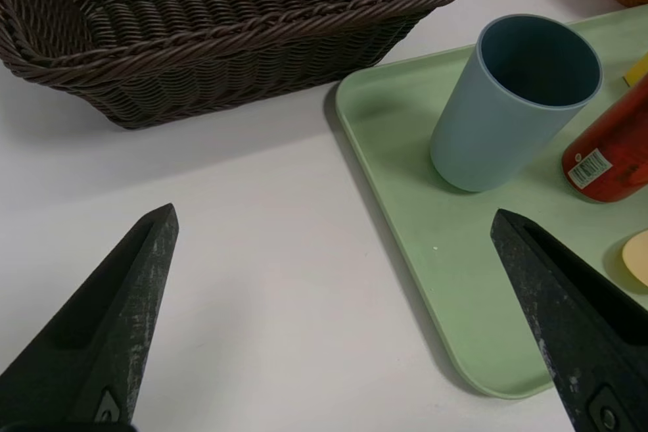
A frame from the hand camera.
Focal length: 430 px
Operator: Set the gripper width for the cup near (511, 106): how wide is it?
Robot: 2.7 inches
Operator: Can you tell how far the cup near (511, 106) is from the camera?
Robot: 8.9 inches
